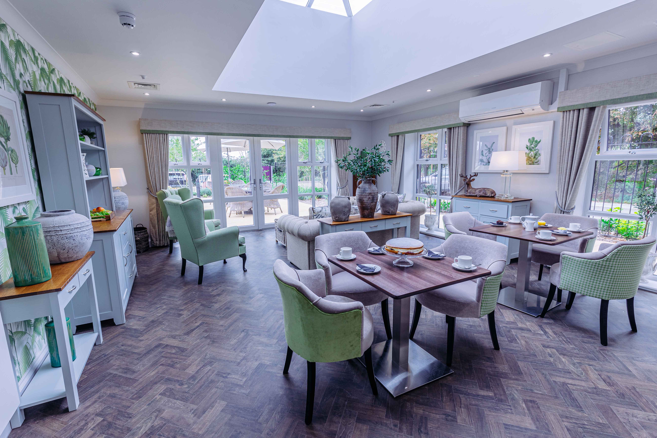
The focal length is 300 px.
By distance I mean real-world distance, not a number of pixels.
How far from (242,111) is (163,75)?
2498 millimetres

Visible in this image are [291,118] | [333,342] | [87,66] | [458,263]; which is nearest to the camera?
[333,342]

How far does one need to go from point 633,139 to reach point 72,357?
240 inches

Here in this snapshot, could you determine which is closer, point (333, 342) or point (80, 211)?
point (333, 342)

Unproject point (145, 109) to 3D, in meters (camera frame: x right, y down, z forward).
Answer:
(-3.43, -2.05, 5.68)

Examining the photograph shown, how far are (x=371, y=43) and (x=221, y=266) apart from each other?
4.23 metres

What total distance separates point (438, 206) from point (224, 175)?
4.65 metres

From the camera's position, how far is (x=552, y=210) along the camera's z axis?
442 centimetres

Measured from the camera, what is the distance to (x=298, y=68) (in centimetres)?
521

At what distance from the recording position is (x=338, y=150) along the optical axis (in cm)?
758

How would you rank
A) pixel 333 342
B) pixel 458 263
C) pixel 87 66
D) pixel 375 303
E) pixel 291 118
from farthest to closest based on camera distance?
pixel 291 118
pixel 87 66
pixel 375 303
pixel 458 263
pixel 333 342

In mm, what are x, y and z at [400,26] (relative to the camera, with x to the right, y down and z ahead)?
(1024, -2726, 4297)

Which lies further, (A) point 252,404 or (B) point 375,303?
(B) point 375,303

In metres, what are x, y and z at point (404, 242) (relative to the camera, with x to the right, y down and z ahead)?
(0.57, 0.18, 2.31)

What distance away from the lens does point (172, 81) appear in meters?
4.34

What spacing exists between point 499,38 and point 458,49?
0.53 meters

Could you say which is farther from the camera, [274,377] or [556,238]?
[556,238]

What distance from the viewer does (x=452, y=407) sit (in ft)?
6.07

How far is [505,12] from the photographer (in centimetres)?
307

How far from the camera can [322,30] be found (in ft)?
16.3

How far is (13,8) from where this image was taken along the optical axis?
2.27 metres

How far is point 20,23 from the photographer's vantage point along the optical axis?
2.41 meters

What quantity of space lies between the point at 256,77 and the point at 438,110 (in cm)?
354
